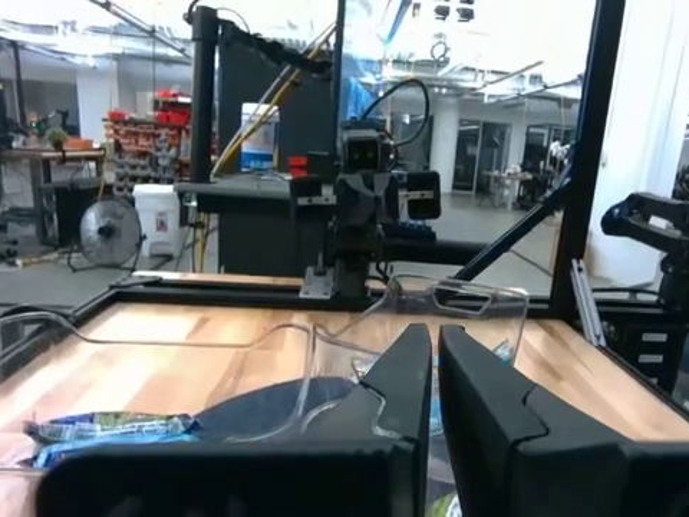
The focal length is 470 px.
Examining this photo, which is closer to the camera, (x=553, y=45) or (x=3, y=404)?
(x=3, y=404)

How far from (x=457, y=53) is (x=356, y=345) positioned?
365.0 cm

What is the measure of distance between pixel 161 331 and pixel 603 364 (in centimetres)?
47.3

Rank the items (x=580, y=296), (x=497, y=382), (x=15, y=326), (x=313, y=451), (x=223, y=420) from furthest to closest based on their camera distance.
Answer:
(x=580, y=296) → (x=15, y=326) → (x=223, y=420) → (x=497, y=382) → (x=313, y=451)

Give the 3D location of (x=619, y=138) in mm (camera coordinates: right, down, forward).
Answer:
(1985, -867, 3162)

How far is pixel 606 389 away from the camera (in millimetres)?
429

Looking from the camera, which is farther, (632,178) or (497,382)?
(632,178)

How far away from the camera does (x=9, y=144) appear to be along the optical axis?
11.631ft

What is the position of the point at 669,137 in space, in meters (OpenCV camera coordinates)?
(2.251, -0.843, 2.991)

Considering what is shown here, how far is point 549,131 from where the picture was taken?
363.0 cm

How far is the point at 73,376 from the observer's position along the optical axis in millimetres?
414

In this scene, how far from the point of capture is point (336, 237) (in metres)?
0.595

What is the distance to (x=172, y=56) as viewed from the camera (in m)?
3.756

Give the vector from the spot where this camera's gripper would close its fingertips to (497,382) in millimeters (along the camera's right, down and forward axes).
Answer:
(3, 0, -36)

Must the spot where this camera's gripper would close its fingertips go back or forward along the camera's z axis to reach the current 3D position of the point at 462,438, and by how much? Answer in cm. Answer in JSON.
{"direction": "back", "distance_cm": 2.9}

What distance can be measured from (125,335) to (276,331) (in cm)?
14.7

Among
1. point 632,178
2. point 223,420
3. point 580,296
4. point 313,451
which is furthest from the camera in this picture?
point 632,178

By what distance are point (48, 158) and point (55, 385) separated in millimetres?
3695

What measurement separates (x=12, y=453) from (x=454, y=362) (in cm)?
35.9

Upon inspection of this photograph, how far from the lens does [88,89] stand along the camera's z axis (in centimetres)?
386.1

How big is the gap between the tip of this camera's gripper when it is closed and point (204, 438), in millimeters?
285

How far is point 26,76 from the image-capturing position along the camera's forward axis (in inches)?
149.47

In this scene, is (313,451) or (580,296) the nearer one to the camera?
(313,451)

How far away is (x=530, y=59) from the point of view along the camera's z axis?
11.686ft

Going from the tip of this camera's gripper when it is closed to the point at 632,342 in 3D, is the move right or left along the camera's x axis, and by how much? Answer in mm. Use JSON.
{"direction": "right", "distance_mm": 464}

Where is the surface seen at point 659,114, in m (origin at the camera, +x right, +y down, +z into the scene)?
(2.148, -0.987, 2.953)

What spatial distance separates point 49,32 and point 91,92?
470 millimetres
